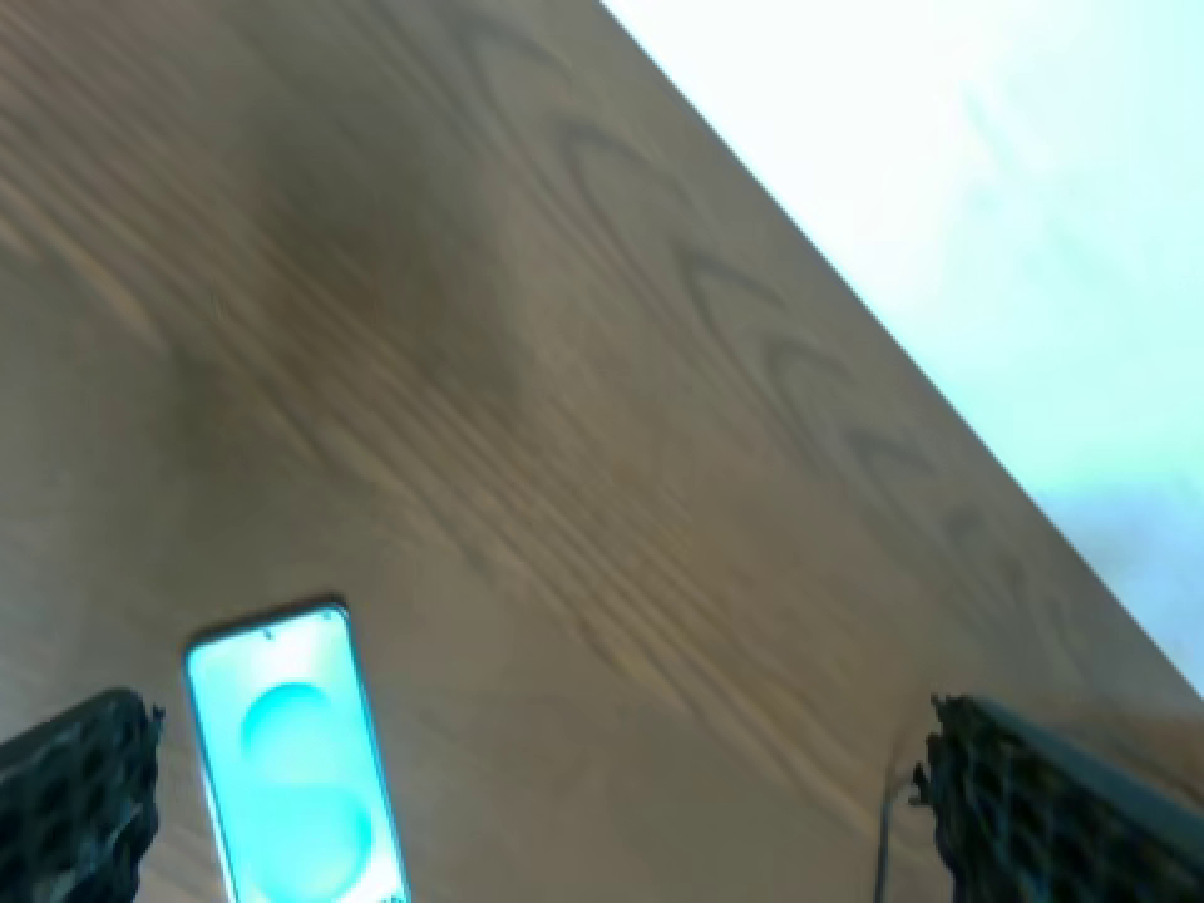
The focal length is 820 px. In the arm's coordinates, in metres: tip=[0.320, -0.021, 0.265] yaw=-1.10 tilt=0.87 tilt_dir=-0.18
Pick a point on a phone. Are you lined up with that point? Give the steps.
Phone: pixel (299, 806)
Going straight down, the gripper lands at: (122, 646)
Gap right in the image ≈ 0.072 m
Gap up in the image ≈ -0.065 m
Image right, in the arm's axes = (cos(yaw), sin(yaw)) = (cos(-1.10), sin(-1.10)) = (0.454, -0.891)
Image up, in the arm's axes = (-sin(yaw), cos(yaw)) = (0.891, 0.454)
Move = gap right × image right + gap up × image up = 0.072 × (0.454, -0.891) + (-0.065) × (0.891, 0.454) = (-0.025, -0.094) m
Target = tip + move = (0.320, -0.021) + (-0.025, -0.094) = (0.295, -0.115) m
Distance to move = √((-0.025)² + (-0.094)²) = 0.097 m
Lined up (within 0.02 m)? 0.097 ≥ 0.02, so no
